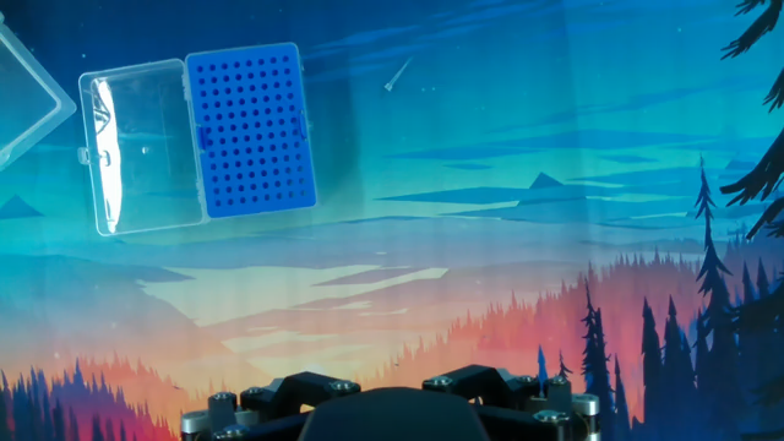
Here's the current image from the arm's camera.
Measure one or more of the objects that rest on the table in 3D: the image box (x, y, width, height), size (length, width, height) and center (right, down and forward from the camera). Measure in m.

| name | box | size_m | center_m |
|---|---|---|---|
| clear plastic container | [78, 44, 238, 192] | [0.179, 0.128, 0.035] | [-0.152, -0.063, 0.425] |

